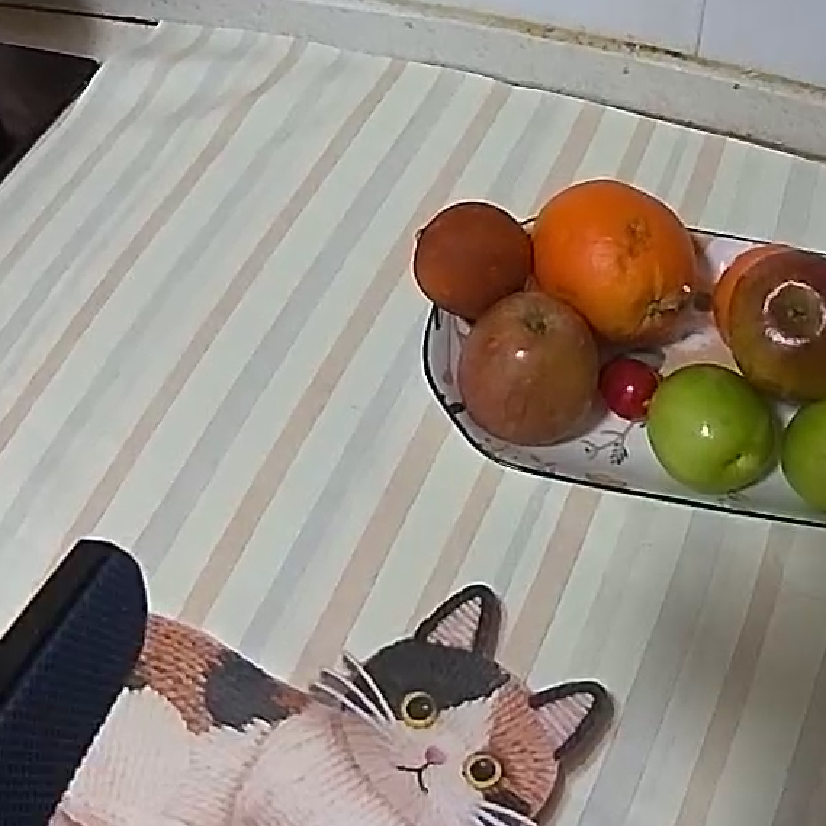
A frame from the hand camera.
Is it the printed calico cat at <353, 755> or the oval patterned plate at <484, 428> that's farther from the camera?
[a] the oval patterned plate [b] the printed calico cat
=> [a]
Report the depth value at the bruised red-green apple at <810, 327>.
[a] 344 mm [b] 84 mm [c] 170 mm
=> [a]
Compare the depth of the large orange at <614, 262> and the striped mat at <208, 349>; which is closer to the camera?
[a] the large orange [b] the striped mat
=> [a]
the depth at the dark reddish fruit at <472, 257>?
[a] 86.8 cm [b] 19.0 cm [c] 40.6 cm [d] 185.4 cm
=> [c]
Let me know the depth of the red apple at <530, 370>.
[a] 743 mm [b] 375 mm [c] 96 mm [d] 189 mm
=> [b]
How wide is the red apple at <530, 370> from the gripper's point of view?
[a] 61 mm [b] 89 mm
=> [a]
